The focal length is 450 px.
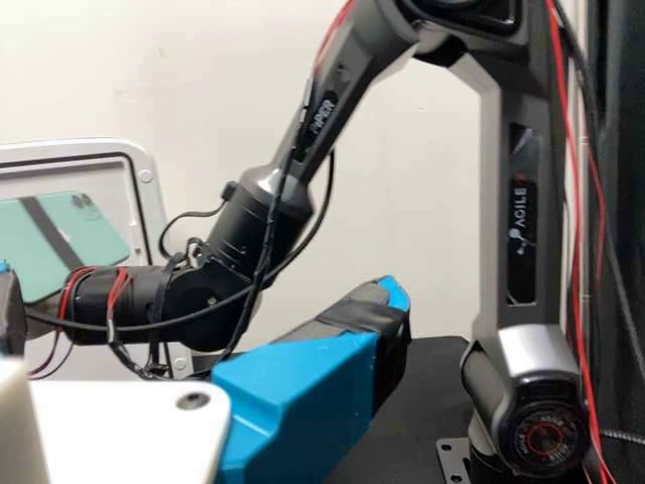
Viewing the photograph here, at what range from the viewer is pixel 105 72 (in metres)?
0.685

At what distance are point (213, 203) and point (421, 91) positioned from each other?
1.198 feet

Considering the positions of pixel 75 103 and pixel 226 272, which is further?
pixel 75 103

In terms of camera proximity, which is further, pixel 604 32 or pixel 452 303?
pixel 452 303

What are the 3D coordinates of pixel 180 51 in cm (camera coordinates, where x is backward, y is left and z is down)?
(-67.8, 20.7, -28.5)

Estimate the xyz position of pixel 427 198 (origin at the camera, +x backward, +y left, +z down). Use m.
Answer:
(-0.712, -0.170, -0.072)

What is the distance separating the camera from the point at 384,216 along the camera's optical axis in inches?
28.32

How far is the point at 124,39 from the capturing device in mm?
677

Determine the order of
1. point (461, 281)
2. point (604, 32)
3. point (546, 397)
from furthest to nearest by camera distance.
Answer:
point (461, 281) > point (604, 32) > point (546, 397)

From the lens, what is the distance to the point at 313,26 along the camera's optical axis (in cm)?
66.6

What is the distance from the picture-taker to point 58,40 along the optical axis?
0.676 m

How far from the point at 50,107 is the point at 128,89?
0.121 metres

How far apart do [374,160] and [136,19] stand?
0.408 meters

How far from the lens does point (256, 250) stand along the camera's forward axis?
0.973ft

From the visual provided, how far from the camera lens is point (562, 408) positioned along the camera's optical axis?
27.9cm

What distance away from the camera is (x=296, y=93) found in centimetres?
68.4

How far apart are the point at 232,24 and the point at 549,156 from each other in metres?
0.543
